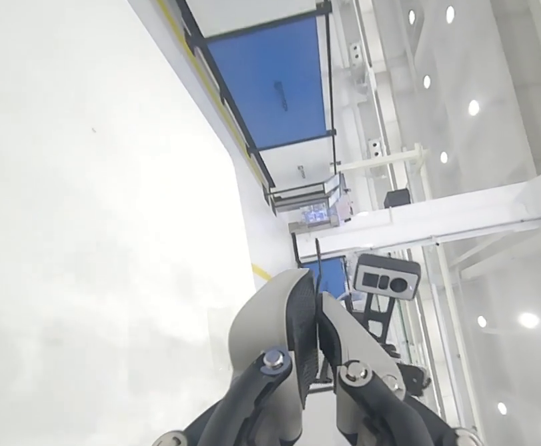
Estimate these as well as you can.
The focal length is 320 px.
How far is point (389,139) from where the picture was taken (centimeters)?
~546 cm.
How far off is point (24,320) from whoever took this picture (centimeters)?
~19 cm.
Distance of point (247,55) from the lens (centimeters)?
~251 cm.
